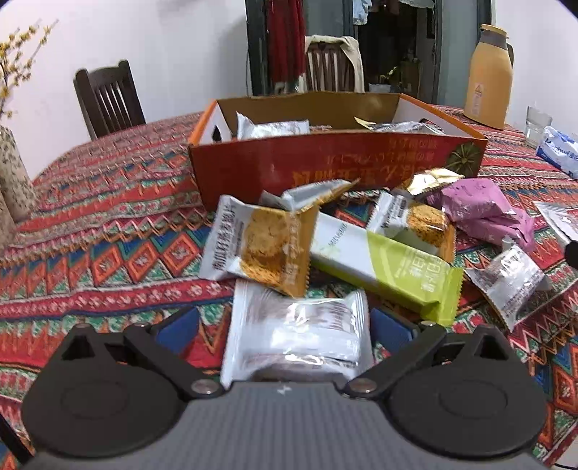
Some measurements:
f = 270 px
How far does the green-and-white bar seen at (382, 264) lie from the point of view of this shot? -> 17.0 cm.
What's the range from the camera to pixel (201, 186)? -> 23.6 cm.
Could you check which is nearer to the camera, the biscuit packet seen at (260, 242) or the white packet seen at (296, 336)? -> The white packet.
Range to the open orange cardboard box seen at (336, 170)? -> 24.2 cm.
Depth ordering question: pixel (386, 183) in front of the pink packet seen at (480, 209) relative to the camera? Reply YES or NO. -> NO.
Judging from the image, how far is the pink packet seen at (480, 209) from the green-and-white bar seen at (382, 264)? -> 11.4 cm.
